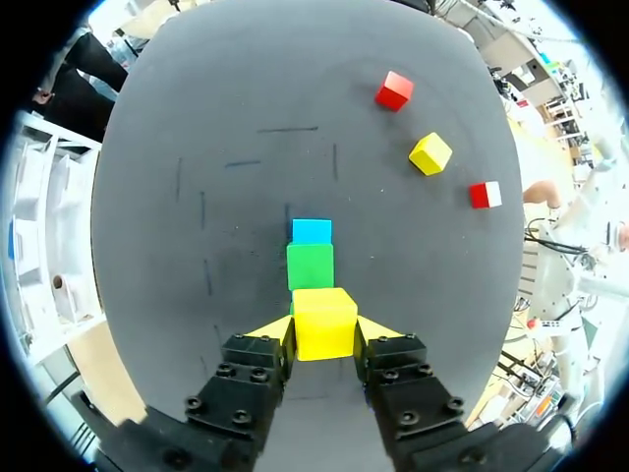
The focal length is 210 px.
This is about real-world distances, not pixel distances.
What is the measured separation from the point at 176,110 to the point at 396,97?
251 millimetres

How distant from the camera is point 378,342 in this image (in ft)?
0.243

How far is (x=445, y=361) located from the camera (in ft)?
0.729

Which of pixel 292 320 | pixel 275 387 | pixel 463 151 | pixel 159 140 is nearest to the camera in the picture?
pixel 275 387

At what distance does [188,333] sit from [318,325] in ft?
0.605

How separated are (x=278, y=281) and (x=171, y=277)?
12.1 centimetres

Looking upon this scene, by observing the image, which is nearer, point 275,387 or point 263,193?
point 275,387

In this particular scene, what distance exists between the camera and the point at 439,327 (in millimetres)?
215

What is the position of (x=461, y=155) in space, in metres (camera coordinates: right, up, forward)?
(0.176, 0.108, 0.206)

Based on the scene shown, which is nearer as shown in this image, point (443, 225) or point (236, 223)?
point (236, 223)

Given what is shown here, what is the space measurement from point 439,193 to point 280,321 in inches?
8.24

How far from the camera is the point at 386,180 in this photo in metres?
0.196

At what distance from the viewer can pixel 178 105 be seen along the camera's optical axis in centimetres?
16.2

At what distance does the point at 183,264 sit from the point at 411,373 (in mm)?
213

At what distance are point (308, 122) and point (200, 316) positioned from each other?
0.230m

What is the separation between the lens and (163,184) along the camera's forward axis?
6.61 inches

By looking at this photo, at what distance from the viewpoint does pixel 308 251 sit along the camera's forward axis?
0.131m

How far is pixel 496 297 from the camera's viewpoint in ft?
0.749

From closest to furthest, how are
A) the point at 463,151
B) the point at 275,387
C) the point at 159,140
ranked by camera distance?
the point at 275,387
the point at 159,140
the point at 463,151

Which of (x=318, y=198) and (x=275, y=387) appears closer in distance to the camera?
(x=275, y=387)

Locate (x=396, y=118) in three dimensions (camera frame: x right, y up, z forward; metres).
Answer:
(0.082, 0.137, 0.193)

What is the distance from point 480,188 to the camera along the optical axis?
189 millimetres

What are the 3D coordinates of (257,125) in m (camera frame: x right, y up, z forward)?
(-0.066, 0.115, 0.177)
